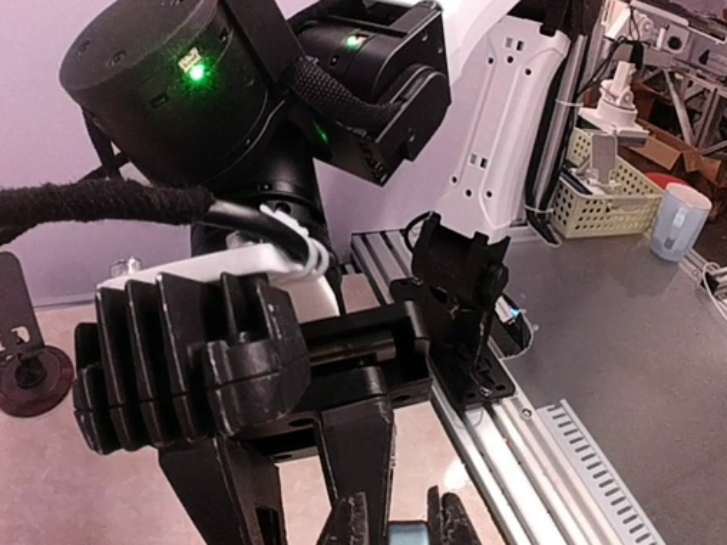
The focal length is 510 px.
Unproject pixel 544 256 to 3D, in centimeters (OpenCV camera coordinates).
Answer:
(26.2, -2.4, 70.4)

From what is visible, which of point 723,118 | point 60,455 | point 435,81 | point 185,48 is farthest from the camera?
point 723,118

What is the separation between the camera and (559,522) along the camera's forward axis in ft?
1.224

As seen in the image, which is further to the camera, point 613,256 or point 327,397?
point 613,256

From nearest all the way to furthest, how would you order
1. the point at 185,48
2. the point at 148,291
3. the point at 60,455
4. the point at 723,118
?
the point at 148,291, the point at 185,48, the point at 60,455, the point at 723,118

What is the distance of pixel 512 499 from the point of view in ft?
1.288

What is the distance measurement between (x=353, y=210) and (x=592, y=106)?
941 millimetres

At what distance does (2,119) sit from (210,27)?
1.609 feet

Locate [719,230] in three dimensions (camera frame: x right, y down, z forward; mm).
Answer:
(2082, -243, 2460)

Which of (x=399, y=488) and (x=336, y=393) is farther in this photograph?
(x=399, y=488)

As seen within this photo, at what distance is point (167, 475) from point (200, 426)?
0.087 m

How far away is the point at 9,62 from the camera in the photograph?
416 millimetres

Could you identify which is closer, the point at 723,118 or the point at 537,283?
the point at 537,283

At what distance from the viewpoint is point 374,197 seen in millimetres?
688

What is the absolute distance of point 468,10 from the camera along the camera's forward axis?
236 mm

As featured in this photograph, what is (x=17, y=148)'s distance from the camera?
0.474 m

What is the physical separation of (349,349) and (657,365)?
537mm

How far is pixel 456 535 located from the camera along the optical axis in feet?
0.245

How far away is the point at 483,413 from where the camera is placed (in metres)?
0.470

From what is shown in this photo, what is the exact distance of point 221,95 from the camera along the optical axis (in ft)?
0.481

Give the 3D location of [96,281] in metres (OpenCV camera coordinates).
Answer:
(-0.353, 0.013, 0.609)

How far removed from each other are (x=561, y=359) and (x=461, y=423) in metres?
0.158

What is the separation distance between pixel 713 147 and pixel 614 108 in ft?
7.583
